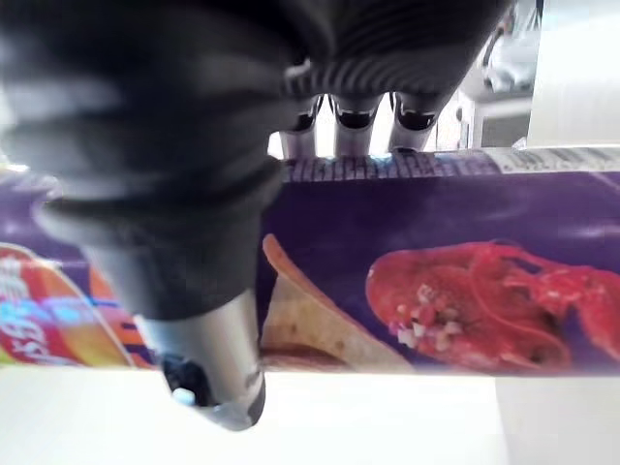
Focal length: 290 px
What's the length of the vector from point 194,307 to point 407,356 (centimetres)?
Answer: 6.0
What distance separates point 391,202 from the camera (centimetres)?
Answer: 7.9
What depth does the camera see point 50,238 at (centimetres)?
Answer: 8.1
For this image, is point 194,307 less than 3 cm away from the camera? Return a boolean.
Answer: false
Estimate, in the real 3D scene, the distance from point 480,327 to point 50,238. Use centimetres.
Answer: 12.1
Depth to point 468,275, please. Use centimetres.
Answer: 7.7
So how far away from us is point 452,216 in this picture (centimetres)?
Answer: 7.7
